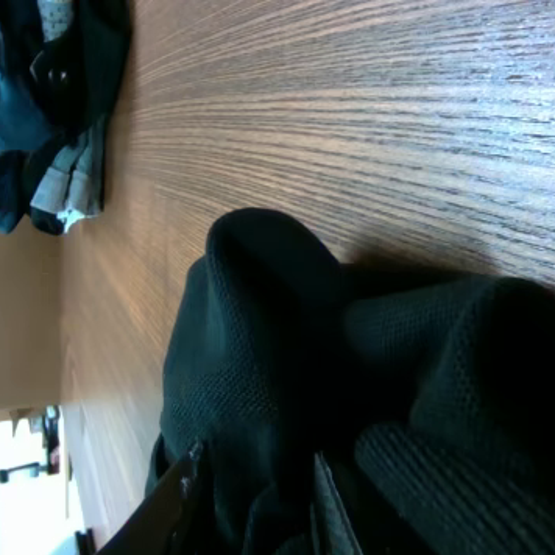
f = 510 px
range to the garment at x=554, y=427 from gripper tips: 48 mm.
